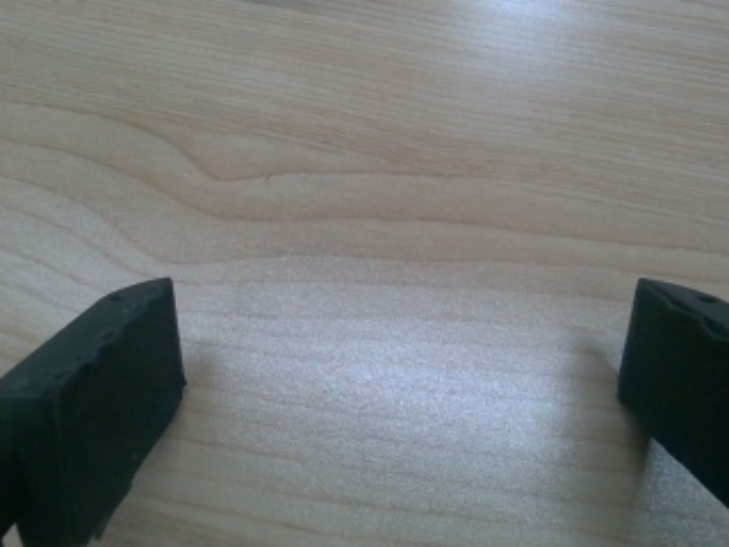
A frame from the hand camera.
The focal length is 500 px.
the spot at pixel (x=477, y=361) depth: 0.107 m.
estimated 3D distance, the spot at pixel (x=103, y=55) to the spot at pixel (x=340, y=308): 0.107 m.
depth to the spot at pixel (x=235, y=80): 0.140 m.
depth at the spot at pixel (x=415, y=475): 0.097 m.
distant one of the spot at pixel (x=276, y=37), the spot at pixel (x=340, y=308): The spot at pixel (x=276, y=37).
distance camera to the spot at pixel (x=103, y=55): 0.144 m.
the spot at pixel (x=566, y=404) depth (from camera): 0.103 m.
